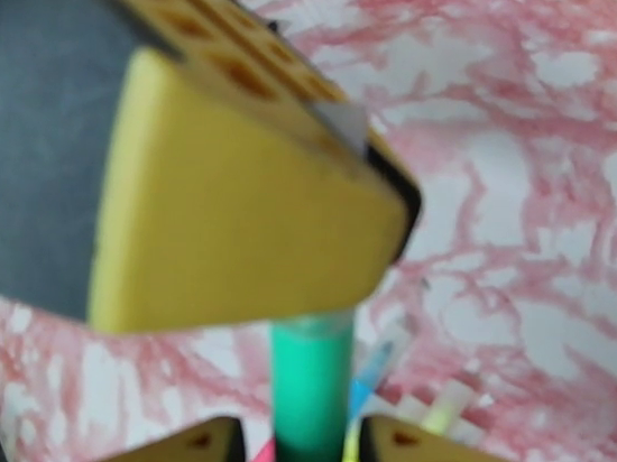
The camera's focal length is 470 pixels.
**Relative to where the outermost green pen at x=312, y=348 is, is the blue pen at x=387, y=352 closer to the lens or farther from it?
a: closer
b: farther**
b

**On which side of the blue pen at x=387, y=352 does the gripper appear in the picture, right or left?
a: left
b: right**
a

